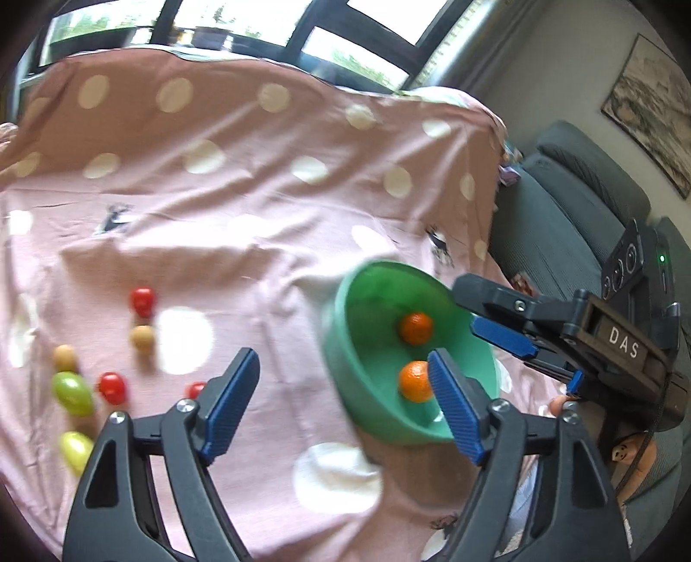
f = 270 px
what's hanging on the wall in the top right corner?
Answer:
a framed picture
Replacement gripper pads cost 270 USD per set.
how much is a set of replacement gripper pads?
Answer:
270 USD
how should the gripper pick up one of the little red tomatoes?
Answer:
gently, with a light squeeze
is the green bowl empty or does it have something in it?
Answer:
It has two orange fruits in it.
Find the distance between the cloth at (259, 173) and the camera. Give it in centimeters. Return JSON.
Answer:
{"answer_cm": 39.3}
